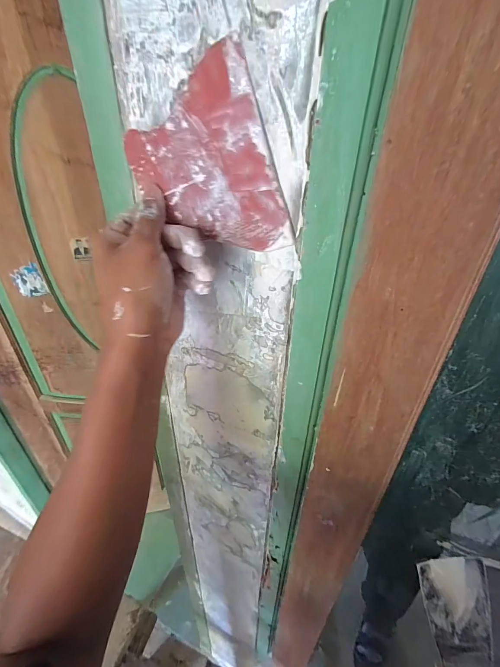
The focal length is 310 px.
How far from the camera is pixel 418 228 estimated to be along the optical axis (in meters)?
0.183

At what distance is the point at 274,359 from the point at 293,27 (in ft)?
0.722

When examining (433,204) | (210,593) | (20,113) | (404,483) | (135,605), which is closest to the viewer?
(433,204)

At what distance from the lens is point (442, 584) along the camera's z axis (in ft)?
0.747

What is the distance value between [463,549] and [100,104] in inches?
19.90

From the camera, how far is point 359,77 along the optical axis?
16.2cm

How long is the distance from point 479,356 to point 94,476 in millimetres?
278

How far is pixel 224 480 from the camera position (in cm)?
43.3

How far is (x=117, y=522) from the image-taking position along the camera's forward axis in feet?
0.766

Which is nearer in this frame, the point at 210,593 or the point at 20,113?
the point at 20,113

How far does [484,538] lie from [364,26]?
399mm

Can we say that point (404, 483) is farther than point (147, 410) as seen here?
Yes

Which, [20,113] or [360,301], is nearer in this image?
[360,301]

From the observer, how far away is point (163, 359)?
241 millimetres

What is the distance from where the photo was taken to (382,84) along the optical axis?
165 mm

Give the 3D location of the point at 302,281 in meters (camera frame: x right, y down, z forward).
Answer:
(0.039, -0.039, 0.234)

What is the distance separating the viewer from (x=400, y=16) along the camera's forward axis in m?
0.151

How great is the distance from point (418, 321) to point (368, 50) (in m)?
0.154

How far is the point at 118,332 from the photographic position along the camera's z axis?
20.6 cm

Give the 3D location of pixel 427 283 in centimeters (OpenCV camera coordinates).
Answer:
(11.1, -3.1, 19.4)

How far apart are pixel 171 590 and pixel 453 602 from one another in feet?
4.498

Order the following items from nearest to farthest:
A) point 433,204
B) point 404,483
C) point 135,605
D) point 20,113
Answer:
1. point 433,204
2. point 404,483
3. point 135,605
4. point 20,113

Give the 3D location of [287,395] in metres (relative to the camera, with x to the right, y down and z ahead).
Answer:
(0.036, 0.060, 0.299)
